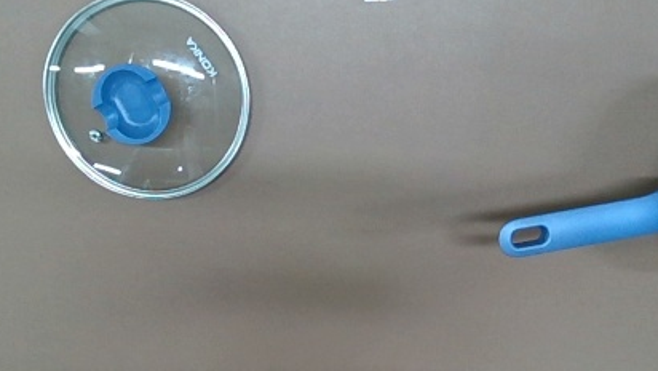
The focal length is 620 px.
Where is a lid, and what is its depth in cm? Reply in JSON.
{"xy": [146, 77], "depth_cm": 46.6}
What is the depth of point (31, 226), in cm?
55.2
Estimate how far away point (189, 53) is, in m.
0.51
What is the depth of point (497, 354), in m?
0.59
